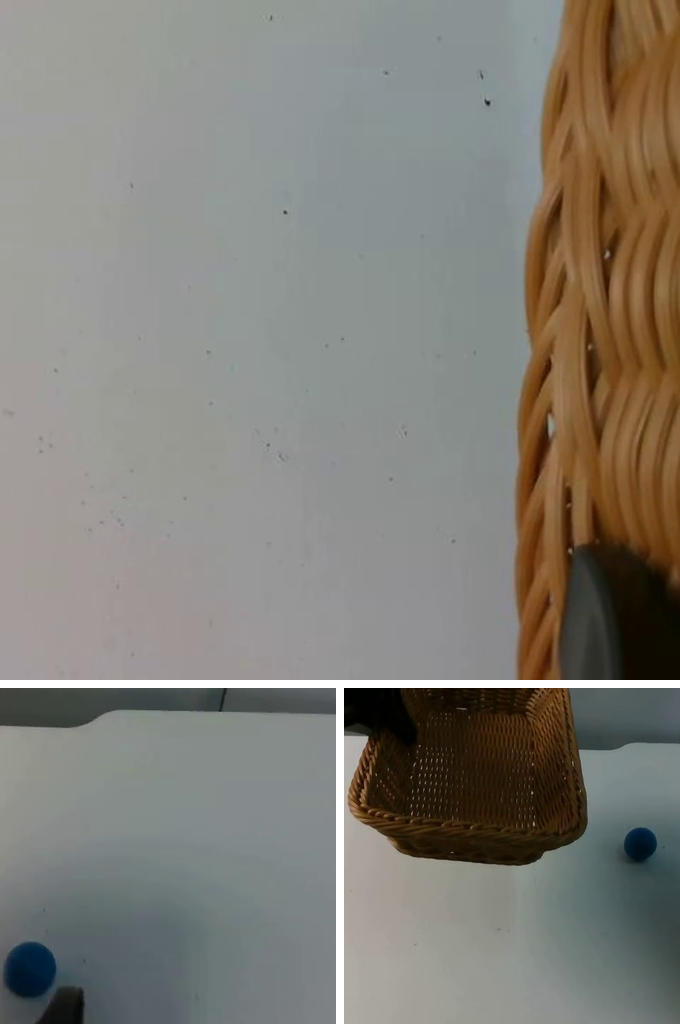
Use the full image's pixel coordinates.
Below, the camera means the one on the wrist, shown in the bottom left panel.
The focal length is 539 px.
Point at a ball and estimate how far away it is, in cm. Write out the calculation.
Pixel: (31, 968)
Endpoints: (30, 941), (30, 997)
Apparent size = 997 - 941 = 56 px
Physical size: about 4.4 cm
Distance = focal length * physical size / apparent size = 539 * 4.4 / 56 = 42.4 cm
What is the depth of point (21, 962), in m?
0.425
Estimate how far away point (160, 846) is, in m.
0.524
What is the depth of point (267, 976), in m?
0.461
